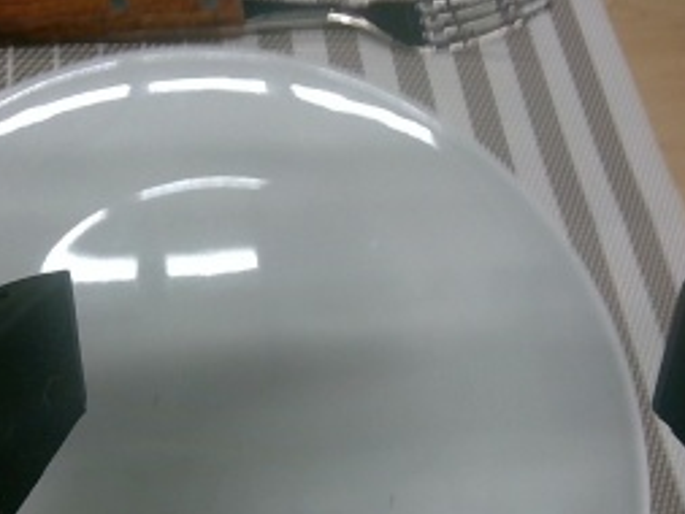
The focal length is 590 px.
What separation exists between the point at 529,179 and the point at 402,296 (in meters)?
0.065

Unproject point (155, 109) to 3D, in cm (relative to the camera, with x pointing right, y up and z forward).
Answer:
(-5.1, 4.0, 16.0)

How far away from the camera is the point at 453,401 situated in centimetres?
15.9

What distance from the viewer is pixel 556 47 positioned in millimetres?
224

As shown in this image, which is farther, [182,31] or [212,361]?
[182,31]

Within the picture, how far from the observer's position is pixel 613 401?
155mm

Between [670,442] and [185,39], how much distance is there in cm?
18.9

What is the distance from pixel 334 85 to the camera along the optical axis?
6.68 inches

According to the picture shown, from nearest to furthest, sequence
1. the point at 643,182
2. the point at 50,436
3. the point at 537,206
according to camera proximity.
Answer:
the point at 50,436
the point at 537,206
the point at 643,182

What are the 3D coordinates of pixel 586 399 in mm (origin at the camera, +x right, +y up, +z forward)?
(64, -38, 157)

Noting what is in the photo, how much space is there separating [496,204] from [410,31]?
75 millimetres

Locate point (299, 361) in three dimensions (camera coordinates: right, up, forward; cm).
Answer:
(-1.2, -2.8, 15.4)

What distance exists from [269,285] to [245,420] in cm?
3.7

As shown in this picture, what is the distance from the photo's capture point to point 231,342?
0.152m

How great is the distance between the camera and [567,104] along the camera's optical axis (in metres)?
0.214

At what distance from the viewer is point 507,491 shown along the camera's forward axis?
0.152 m

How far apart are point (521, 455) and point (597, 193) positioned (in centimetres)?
9.6

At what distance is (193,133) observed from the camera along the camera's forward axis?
164 mm

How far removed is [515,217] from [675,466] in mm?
86

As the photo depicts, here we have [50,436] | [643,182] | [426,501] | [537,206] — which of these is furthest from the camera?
[643,182]

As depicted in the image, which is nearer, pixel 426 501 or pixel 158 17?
pixel 426 501

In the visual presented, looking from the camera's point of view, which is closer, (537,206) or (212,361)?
(212,361)

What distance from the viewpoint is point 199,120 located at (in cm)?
16.4
